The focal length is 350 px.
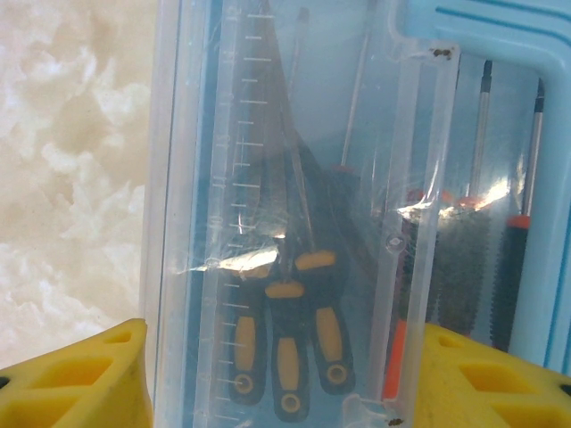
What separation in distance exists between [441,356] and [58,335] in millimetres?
246

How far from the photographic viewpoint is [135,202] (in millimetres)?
220

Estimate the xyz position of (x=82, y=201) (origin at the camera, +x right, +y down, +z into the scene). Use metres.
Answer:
(-0.126, -0.010, 0.223)

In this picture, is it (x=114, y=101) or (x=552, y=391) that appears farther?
(x=114, y=101)

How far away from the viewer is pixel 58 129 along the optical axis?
0.724 ft

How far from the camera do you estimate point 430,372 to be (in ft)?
0.267

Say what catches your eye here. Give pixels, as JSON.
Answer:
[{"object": "lid", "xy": [268, 178]}]

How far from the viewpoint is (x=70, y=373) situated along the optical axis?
72 mm

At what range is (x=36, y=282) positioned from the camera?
9.07 inches

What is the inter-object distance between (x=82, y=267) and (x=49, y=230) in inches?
1.29

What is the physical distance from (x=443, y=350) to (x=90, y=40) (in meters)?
0.248

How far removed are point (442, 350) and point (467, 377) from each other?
11 mm

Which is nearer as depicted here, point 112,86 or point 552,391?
point 552,391

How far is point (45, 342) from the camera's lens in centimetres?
23.3

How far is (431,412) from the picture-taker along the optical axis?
0.266 feet

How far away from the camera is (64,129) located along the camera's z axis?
0.220 m

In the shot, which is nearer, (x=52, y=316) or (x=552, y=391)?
(x=552, y=391)

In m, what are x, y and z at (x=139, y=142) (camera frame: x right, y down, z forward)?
(-0.087, -0.046, 0.217)
